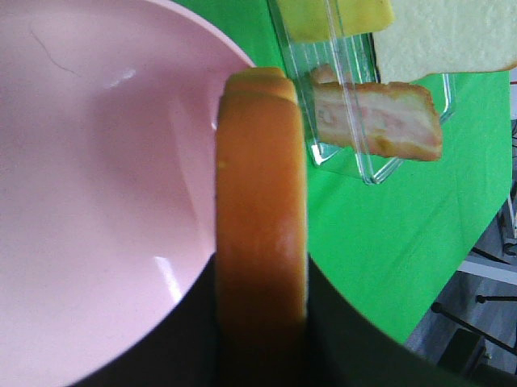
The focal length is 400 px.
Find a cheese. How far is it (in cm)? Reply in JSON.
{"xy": [261, 185], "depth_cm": 7.2}
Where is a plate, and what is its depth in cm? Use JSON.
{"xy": [111, 84], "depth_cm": 17.5}
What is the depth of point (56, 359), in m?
0.171
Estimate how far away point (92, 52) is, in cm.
16.3
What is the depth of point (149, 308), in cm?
19.9
